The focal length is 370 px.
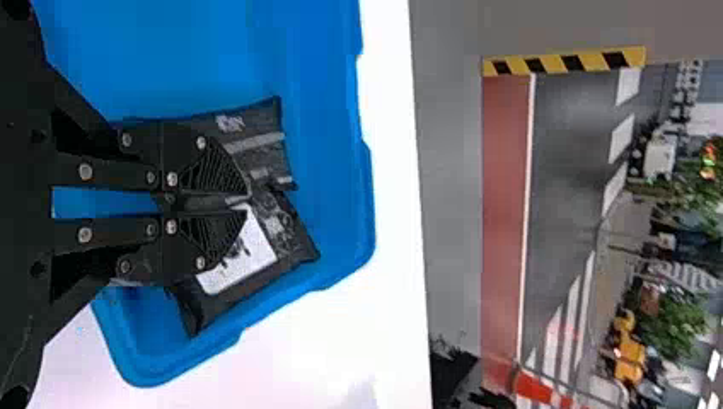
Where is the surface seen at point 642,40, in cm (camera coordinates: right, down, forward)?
(129.1, -75.4, 168.5)

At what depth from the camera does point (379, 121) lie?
47.1 centimetres

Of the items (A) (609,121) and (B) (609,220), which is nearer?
(A) (609,121)

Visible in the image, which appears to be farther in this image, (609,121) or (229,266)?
(609,121)

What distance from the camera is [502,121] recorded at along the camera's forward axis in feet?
8.89

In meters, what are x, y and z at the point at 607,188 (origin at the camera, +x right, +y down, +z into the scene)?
(4.215, -0.254, 6.276)

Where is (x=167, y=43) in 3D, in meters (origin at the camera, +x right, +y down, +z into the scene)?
(-0.149, -0.123, 0.281)

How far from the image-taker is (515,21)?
6.618 feet

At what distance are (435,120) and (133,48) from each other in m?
1.81

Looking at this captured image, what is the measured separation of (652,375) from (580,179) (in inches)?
333.19

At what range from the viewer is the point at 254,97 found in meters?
0.34

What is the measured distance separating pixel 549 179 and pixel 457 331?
204.6cm

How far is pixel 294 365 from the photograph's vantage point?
0.43 meters

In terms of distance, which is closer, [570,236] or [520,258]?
[520,258]

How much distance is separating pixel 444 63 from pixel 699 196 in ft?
27.59

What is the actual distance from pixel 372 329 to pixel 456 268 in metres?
1.97

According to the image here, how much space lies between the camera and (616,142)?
625.7 centimetres

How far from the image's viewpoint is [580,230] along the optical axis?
516.2 centimetres

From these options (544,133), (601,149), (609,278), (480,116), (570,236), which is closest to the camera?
(480,116)

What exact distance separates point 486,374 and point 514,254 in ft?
3.49

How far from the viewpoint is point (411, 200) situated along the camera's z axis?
554 mm

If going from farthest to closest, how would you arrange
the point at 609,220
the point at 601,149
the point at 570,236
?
1. the point at 609,220
2. the point at 601,149
3. the point at 570,236

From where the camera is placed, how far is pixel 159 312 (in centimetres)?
26.6
